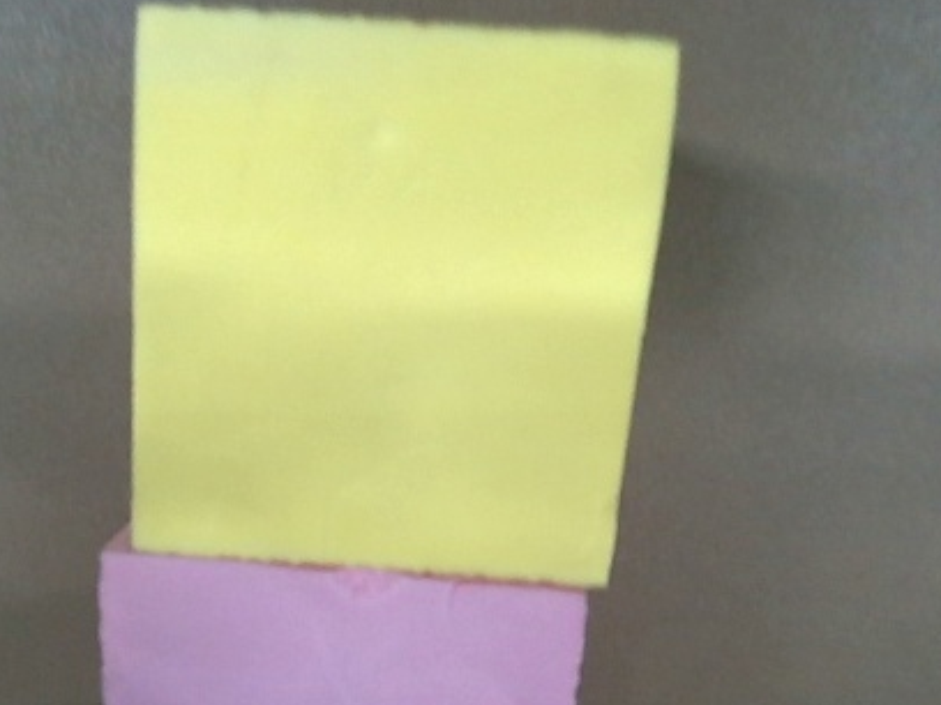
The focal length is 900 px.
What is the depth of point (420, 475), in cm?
10.4
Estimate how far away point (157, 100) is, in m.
0.096
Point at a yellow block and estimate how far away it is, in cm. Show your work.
Position in the image: (395, 220)
Edge pixels: (370, 565), (409, 23)
Size in the image = sqrt((409 - 370)**2 + (565 - 23)**2) = 543 px
Actual size ~ 6.1 cm
Distance from the camera = focal length * actual size / size in the image = 900 * 6.1 / 543 = 10.1 cm
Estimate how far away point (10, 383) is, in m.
0.166
